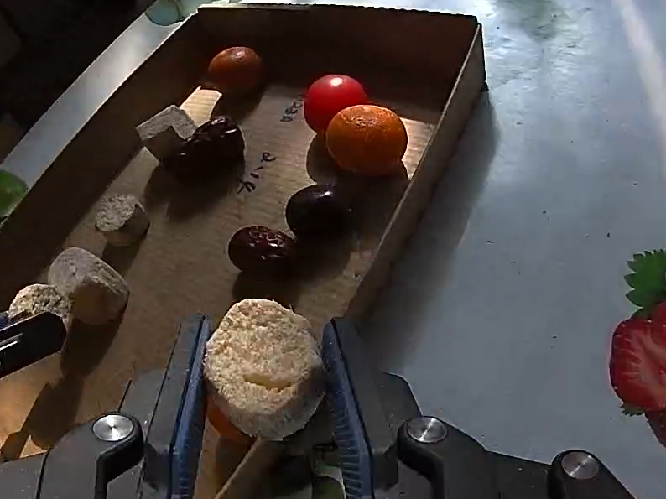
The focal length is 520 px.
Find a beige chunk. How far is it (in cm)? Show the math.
Pixel: (99, 296)
Edge pixels: (57, 255), (118, 316)
Span in pixels = √((118 − 57)² + (316 − 255)²) = 86 px
True span ≈ 4.2 cm
Depth = focal length × true span / span in pixels = 520 × 4.2 / 86 = 25.4 cm
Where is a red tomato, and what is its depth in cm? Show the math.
Pixel: (332, 91)
Edge pixels: (304, 116), (357, 80)
Span in pixels = √((357 − 304)² + (116 − 80)²) = 64 px
True span ≈ 3.1 cm
Depth = focal length × true span / span in pixels = 520 × 3.1 / 64 = 25.2 cm
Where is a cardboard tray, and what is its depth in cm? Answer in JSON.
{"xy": [420, 61], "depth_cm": 25.2}
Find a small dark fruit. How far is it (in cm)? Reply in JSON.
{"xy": [257, 246], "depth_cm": 20.8}
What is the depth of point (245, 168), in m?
0.27
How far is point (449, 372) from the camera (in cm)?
16.5
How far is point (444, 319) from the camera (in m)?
0.18
